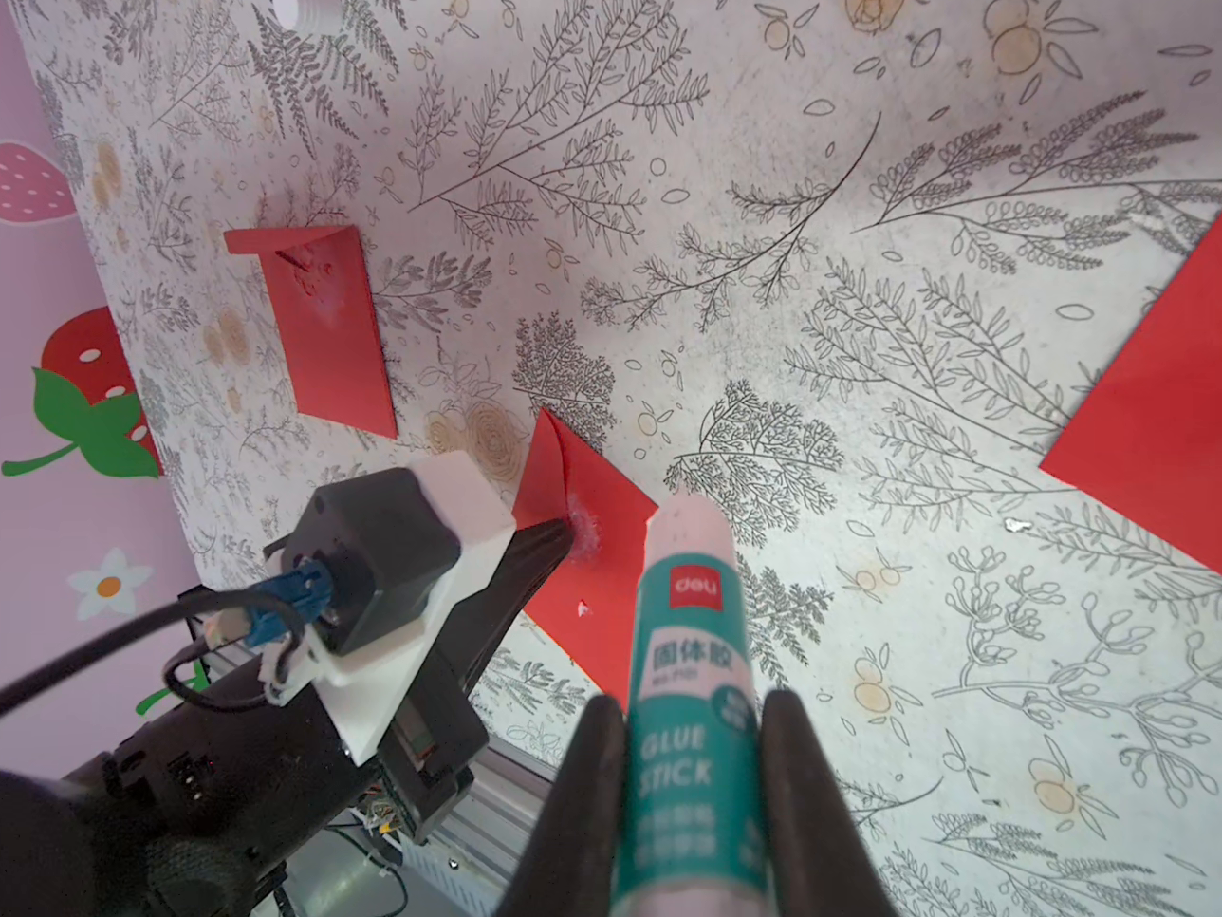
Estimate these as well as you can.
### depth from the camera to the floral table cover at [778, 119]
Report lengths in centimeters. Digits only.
19.3

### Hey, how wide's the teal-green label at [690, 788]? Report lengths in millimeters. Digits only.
16

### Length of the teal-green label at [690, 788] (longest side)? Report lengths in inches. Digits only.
1.7

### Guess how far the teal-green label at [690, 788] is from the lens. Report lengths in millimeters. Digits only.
74

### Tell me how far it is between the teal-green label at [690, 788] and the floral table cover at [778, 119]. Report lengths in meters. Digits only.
0.169

